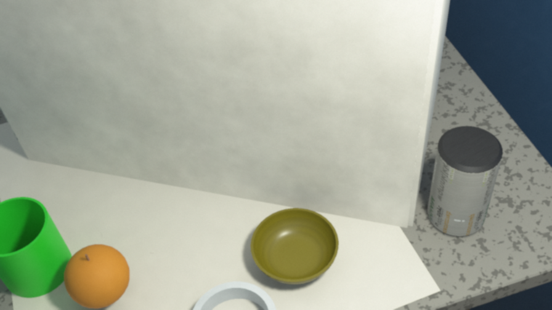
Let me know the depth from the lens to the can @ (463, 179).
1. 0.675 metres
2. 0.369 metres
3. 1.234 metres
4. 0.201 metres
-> 1. 0.675 metres
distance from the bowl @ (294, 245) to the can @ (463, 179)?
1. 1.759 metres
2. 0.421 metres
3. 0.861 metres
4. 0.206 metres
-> 4. 0.206 metres
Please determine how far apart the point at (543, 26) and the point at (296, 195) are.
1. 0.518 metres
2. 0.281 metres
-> 1. 0.518 metres
